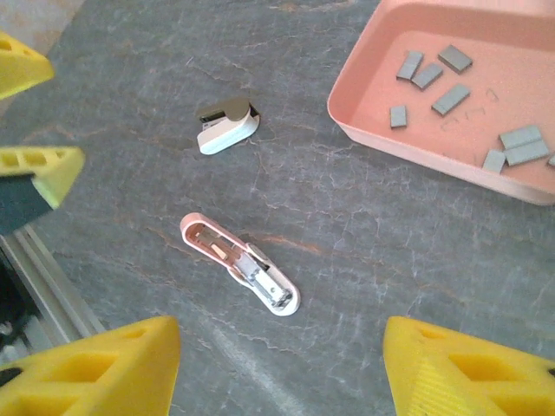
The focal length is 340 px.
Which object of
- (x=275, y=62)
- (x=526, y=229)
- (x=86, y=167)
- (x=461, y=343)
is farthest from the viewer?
(x=86, y=167)

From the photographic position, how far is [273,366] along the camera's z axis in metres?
0.27

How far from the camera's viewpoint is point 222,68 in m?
0.38

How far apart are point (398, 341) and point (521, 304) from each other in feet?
0.62

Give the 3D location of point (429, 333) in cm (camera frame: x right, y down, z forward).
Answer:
(3.5, 3.0, 8.0)

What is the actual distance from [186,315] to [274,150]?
175 mm

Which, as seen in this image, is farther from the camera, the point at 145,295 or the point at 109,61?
the point at 109,61

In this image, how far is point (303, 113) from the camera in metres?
0.33

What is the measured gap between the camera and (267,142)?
33.1 centimetres

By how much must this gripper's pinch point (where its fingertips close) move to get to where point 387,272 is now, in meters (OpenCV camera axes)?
(0.080, 0.016, 0.162)

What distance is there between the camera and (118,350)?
71 mm

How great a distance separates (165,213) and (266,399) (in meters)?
0.20

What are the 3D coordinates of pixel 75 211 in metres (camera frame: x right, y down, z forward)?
(-0.252, 0.008, 0.411)

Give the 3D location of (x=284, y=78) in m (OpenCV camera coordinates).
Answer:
(0.004, -0.130, 0.346)

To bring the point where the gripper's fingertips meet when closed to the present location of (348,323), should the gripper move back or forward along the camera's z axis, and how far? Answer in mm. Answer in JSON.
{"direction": "forward", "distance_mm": 162}

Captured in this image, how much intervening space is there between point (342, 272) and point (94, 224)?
29.3 cm

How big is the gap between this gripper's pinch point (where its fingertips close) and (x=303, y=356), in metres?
0.19

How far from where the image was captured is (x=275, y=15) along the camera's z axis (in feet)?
1.23

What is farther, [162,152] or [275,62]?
[162,152]

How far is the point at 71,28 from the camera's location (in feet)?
1.77

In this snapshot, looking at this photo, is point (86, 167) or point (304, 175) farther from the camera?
point (86, 167)

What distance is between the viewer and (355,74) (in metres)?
0.28

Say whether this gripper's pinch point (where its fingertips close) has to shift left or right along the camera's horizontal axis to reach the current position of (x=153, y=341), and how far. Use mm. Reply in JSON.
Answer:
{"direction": "left", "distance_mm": 29}

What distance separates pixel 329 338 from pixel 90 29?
562 mm

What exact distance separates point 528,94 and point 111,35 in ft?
1.71

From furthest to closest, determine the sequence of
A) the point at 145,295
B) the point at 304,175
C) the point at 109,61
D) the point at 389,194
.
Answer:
the point at 109,61, the point at 145,295, the point at 304,175, the point at 389,194

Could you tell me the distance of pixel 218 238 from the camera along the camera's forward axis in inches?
10.80
